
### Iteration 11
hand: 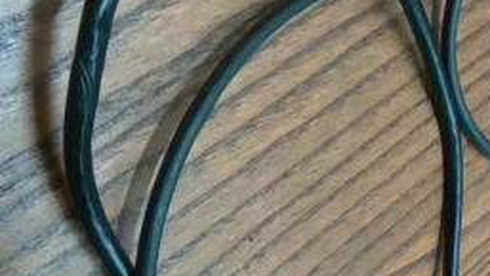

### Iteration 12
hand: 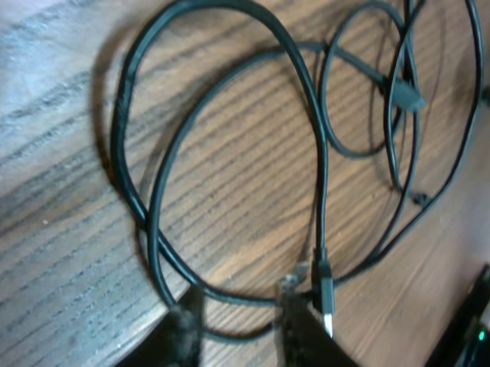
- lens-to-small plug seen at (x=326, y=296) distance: 7 in
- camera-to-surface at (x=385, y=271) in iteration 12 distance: 11 in
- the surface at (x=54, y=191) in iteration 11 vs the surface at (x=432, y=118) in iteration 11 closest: The surface at (x=54, y=191) in iteration 11
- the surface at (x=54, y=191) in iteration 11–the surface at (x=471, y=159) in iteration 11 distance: 5 in
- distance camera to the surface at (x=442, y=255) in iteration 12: 15 in
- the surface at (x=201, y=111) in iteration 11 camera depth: 5 in
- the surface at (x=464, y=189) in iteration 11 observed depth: 7 in
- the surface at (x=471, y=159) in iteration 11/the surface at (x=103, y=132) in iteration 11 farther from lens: The surface at (x=471, y=159) in iteration 11
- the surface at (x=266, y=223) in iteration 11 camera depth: 6 in
